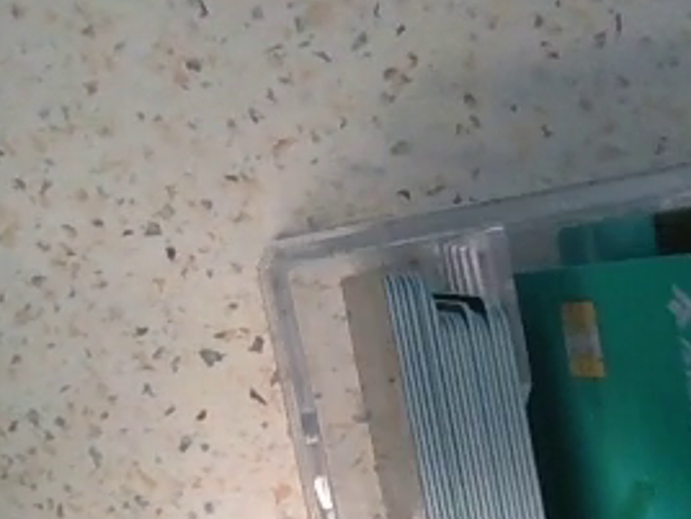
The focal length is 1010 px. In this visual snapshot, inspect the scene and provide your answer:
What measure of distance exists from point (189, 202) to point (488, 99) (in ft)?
0.196

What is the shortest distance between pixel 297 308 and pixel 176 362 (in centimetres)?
2.7

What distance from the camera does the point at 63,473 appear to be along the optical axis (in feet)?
0.684

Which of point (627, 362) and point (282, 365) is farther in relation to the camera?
point (282, 365)

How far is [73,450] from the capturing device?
207 mm

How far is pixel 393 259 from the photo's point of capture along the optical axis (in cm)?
18.8

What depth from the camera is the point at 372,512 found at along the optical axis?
192mm

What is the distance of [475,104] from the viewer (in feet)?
0.601

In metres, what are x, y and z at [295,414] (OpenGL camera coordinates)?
(-0.009, -0.030, -0.195)

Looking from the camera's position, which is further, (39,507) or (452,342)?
(39,507)

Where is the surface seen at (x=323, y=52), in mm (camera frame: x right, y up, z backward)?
(-4, 37, -190)

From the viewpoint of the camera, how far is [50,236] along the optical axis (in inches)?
8.11

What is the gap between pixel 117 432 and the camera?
20.5cm

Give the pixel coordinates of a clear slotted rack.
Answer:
(315, 404)

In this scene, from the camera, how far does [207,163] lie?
197 millimetres

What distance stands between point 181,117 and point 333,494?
77 millimetres

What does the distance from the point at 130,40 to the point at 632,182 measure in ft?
0.319
